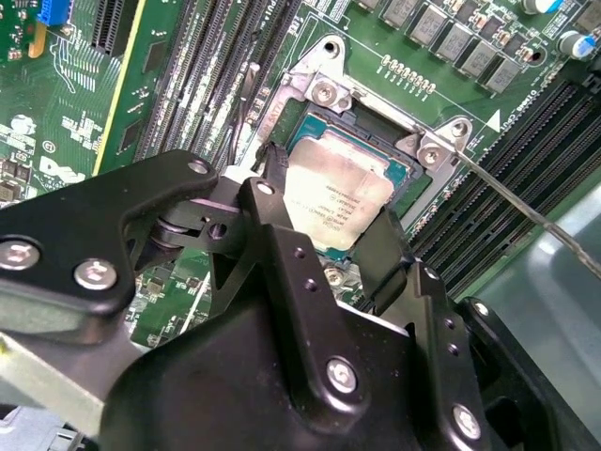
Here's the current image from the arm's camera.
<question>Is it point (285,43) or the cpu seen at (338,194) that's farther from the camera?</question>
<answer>cpu seen at (338,194)</answer>
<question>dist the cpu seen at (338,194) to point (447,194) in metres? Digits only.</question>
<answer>0.046</answer>
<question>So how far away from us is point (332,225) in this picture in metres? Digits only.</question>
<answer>0.156</answer>
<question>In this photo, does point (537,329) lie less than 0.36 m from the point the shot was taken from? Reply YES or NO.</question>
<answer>YES</answer>
